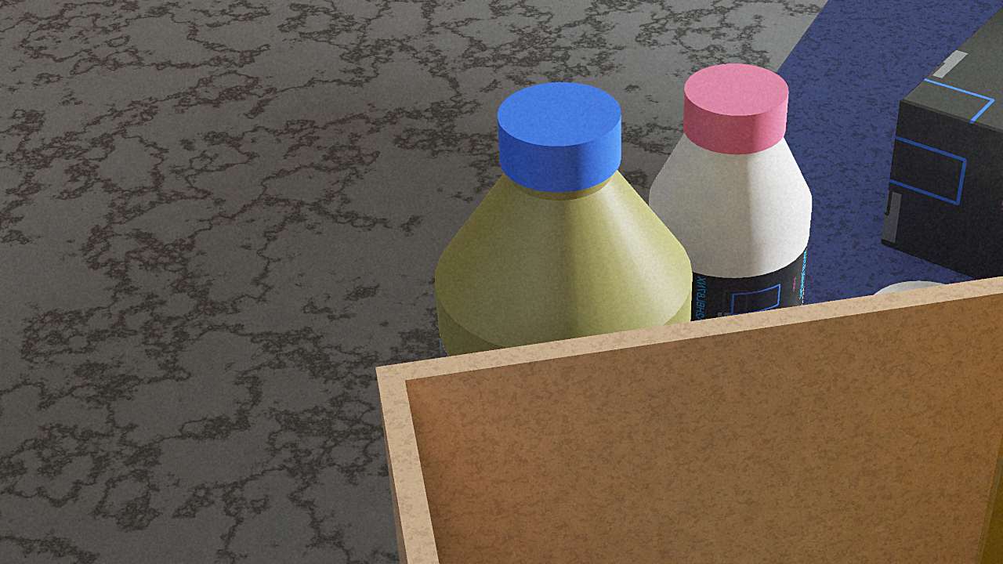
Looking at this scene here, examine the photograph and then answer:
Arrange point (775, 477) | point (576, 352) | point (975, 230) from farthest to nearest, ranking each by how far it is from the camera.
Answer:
1. point (975, 230)
2. point (775, 477)
3. point (576, 352)

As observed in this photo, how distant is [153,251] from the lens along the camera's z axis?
5.760 feet

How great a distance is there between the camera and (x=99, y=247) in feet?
5.801

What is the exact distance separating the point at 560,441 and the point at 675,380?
0.032 metres

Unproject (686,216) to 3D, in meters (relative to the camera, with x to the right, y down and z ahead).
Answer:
(0.055, -0.019, 0.445)

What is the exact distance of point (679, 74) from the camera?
2.031 metres

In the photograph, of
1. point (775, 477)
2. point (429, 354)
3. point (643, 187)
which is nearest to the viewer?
point (775, 477)

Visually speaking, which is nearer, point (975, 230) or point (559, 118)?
point (559, 118)

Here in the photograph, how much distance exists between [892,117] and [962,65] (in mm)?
97

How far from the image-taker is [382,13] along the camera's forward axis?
7.255ft

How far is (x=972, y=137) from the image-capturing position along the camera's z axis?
1.744 feet

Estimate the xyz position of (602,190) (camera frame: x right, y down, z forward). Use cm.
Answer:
(2.5, -2.2, 36.8)

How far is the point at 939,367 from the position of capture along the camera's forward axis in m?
0.375

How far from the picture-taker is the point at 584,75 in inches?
80.32

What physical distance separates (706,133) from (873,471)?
0.353 feet

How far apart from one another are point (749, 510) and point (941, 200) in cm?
20.7

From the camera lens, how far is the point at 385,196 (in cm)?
182.7

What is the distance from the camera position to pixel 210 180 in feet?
6.143

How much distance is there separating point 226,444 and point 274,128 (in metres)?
0.598

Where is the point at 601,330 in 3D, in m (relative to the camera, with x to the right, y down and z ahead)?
(0.024, 0.012, 0.367)

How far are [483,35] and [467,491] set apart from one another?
5.960 feet

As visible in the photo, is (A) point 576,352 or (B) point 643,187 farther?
(B) point 643,187

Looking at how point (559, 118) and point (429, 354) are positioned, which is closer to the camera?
point (559, 118)
